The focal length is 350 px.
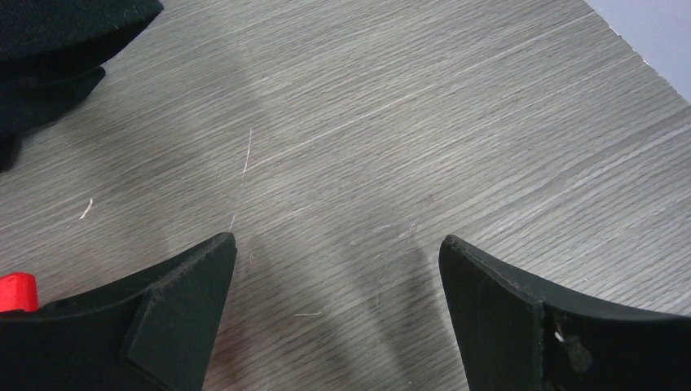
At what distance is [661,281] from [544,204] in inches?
2.42

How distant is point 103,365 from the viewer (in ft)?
0.226

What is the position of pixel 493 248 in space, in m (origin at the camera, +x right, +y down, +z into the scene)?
(0.076, 0.024, 0.175)

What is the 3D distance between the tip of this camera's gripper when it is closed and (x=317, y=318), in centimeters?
4.3

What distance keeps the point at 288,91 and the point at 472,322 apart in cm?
16.2

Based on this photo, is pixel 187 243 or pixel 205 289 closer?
pixel 205 289

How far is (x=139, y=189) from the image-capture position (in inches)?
7.63

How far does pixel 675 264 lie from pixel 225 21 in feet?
0.948

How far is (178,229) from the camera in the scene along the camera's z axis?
0.606 ft

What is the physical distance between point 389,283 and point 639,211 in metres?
0.134

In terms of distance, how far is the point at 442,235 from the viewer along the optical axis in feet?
0.585

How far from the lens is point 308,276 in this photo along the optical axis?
0.570 feet

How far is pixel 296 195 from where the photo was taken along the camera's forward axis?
189 millimetres

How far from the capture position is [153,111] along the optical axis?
0.211 meters

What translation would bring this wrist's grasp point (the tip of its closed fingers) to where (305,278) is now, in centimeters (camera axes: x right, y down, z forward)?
(-1.5, 2.1, 2.4)

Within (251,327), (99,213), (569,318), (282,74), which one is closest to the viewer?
(569,318)

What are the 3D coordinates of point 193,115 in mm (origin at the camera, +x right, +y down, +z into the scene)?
(-88, -50, 209)

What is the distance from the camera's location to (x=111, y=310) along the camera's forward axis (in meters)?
0.071

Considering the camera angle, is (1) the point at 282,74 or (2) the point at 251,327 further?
(1) the point at 282,74

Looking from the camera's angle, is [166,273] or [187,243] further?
[187,243]

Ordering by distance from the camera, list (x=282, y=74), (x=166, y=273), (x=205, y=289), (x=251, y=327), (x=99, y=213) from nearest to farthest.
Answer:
(x=166, y=273), (x=205, y=289), (x=251, y=327), (x=99, y=213), (x=282, y=74)

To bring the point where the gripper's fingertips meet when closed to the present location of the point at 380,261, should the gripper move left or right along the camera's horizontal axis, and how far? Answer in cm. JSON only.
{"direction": "right", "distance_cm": 2.2}

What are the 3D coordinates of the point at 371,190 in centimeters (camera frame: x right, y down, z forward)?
(1.6, -0.5, 18.8)

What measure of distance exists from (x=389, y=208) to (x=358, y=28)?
124mm

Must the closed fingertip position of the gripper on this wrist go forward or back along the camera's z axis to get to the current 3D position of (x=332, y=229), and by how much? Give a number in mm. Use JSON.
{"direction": "forward", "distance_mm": 32}

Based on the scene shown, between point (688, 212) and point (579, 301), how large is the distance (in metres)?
0.160

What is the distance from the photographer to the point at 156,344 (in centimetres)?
8.8
